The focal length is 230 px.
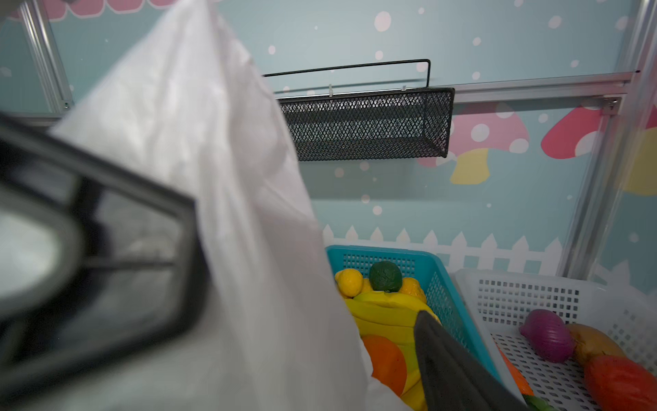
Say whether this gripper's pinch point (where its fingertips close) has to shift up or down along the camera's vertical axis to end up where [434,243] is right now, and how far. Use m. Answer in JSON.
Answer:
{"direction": "down", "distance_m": 0.050}

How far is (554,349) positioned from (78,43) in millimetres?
1153

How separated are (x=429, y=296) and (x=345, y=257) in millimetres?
197

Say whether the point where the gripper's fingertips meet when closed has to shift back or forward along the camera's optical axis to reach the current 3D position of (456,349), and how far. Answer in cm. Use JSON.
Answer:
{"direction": "back", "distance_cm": 2.4}

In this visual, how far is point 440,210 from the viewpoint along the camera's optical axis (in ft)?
1.661

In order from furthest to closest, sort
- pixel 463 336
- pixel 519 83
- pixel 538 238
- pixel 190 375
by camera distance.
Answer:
pixel 538 238 → pixel 519 83 → pixel 463 336 → pixel 190 375

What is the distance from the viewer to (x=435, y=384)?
8.0cm

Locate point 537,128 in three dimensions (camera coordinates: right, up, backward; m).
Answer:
(0.402, 0.119, -0.430)

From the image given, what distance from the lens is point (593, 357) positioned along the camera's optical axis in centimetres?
34.6

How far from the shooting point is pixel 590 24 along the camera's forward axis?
0.378 metres

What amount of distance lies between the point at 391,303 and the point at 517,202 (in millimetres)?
324

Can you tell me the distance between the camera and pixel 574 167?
1.422ft

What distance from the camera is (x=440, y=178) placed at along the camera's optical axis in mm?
490

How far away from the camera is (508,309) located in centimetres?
44.6

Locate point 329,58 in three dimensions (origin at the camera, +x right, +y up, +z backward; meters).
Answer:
(0.014, 0.266, -0.475)

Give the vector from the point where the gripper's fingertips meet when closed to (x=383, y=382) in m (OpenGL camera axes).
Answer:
(0.078, -0.169, -0.197)

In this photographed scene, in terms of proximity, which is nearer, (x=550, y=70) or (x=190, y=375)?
(x=190, y=375)

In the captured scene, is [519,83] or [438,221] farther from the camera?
[438,221]

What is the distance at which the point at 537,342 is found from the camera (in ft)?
1.269

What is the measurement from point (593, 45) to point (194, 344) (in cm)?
64.8

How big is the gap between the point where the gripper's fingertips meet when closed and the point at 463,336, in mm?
356

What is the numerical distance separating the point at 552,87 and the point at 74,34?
40.58 inches

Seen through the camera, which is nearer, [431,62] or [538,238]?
[431,62]

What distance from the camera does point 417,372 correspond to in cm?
34.0

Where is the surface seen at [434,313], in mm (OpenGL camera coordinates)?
(218, -213, -447)

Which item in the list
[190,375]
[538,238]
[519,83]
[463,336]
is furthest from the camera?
[538,238]

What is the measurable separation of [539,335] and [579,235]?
0.210 m
